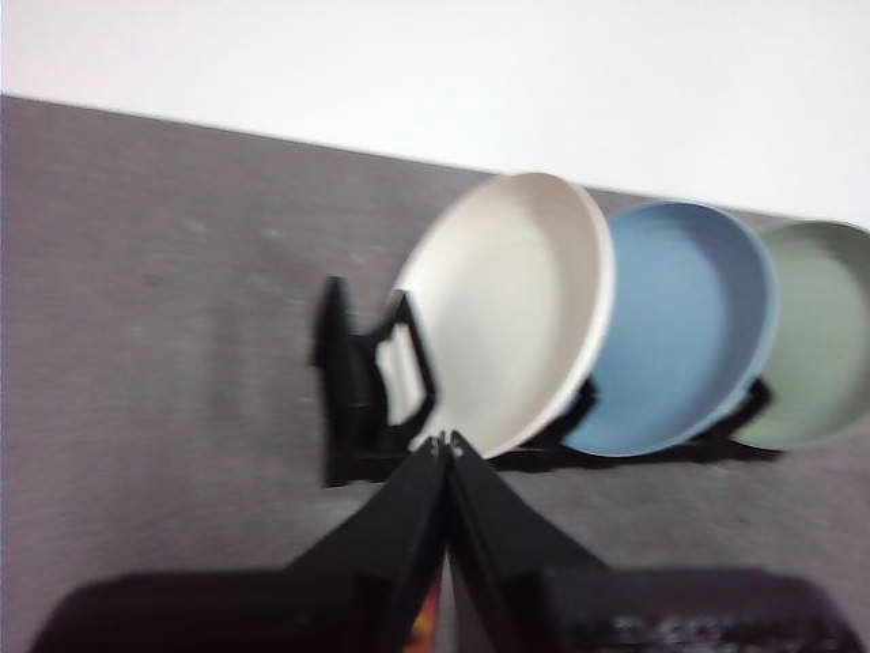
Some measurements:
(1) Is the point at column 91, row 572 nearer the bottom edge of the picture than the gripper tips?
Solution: Yep
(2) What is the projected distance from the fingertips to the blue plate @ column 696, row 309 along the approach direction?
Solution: 317 millimetres
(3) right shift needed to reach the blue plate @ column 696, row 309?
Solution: Yep
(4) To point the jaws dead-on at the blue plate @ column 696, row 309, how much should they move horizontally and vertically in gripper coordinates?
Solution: 185 millimetres right and 75 millimetres down
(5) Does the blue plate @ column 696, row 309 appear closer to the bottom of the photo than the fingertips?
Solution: Nope
